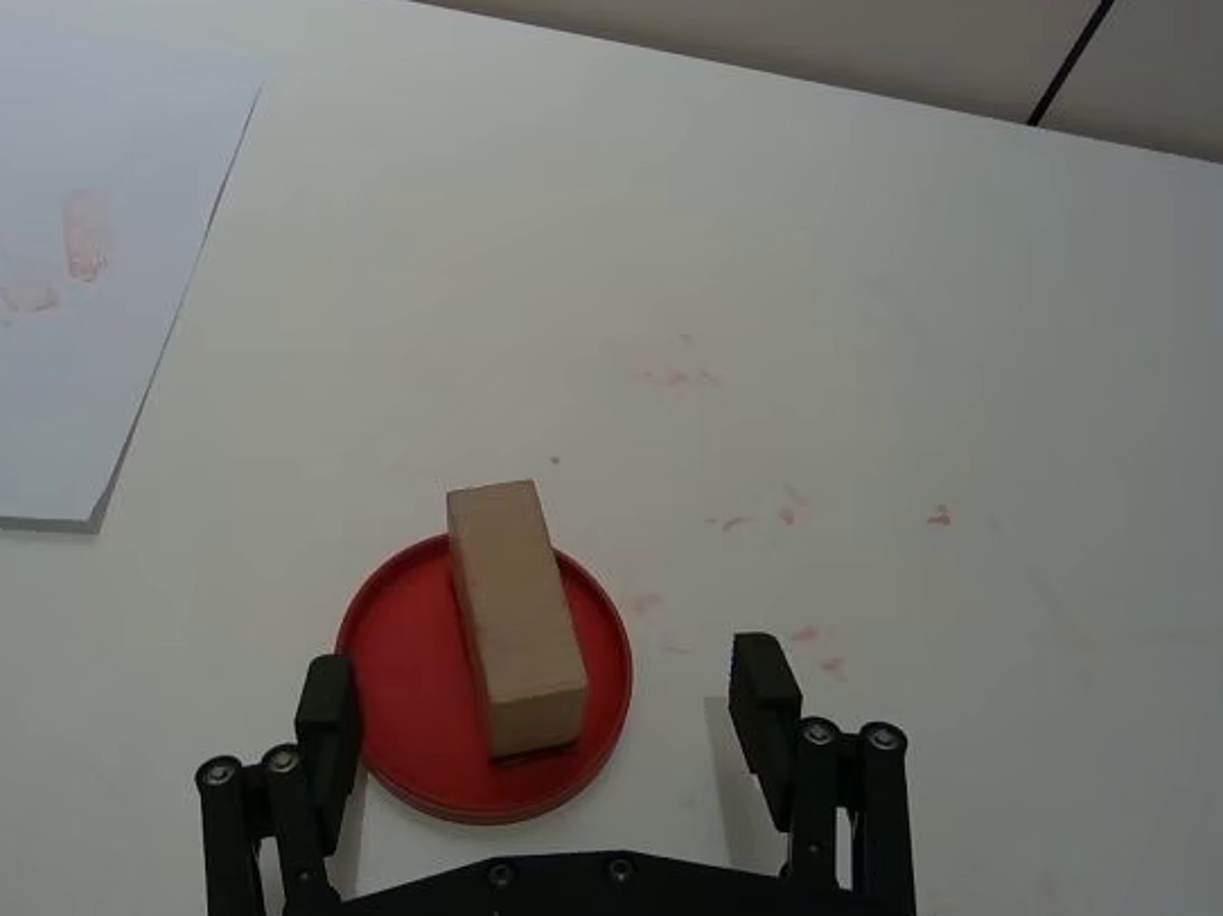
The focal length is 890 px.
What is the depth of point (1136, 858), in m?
0.191
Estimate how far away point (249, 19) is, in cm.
34.0
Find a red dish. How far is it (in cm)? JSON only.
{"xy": [393, 680], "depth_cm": 19.2}
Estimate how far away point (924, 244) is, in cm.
30.9
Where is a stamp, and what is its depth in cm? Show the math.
Position in the image: (517, 619)
Endpoints: (490, 485), (546, 750)
Apparent size = √((546 - 490)² + (750 - 485)²) = 271 px
Physical size ≈ 5.5 cm
Depth = focal length · physical size / apparent size = 890 · 5.5 / 271 = 18.1 cm
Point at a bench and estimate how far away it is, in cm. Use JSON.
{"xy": [885, 307], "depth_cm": 28.7}
